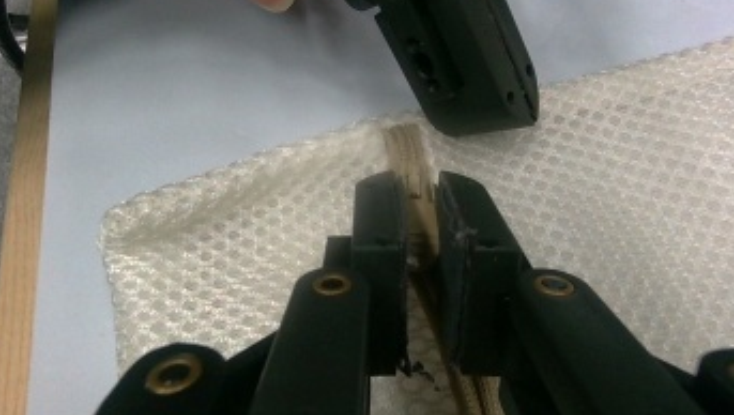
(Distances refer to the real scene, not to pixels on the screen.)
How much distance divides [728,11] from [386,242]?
0.475 feet

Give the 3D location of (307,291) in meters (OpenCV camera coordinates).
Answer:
(-0.009, 0.012, 0.068)

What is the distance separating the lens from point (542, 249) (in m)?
0.113

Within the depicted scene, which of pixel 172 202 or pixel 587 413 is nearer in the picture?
pixel 587 413

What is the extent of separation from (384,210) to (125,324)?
2.24 inches

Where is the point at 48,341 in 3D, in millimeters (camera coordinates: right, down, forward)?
(-80, 33, 117)

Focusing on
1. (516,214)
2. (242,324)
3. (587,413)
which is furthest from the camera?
(516,214)

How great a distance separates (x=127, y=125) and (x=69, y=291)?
0.052 m

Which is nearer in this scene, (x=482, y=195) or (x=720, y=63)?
(x=482, y=195)

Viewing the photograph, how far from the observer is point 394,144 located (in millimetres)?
108

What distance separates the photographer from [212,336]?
3.60 inches

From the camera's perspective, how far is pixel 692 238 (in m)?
0.112

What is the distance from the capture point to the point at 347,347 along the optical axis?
58 millimetres

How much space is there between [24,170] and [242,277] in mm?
109

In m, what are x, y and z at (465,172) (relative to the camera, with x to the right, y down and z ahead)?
(0.024, -0.009, 0.113)

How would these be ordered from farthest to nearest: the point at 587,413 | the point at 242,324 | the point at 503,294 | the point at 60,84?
the point at 60,84 > the point at 242,324 > the point at 503,294 > the point at 587,413

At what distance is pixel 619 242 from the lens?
11.3 cm

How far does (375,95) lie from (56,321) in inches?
4.13

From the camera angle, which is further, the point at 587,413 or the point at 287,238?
the point at 287,238

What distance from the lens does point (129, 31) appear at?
159 millimetres

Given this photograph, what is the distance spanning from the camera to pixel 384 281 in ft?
0.244

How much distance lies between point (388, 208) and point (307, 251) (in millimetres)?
23

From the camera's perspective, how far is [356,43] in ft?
0.486
